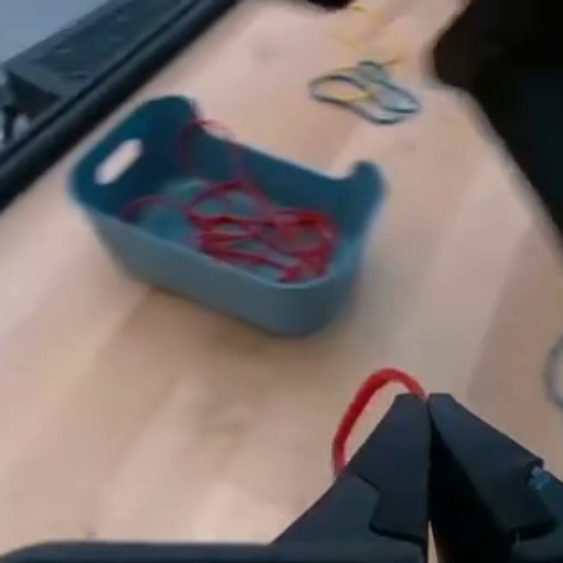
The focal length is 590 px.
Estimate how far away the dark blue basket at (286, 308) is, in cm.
31.2
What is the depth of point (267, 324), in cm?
31.5
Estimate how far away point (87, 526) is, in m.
0.262
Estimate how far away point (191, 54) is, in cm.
46.3
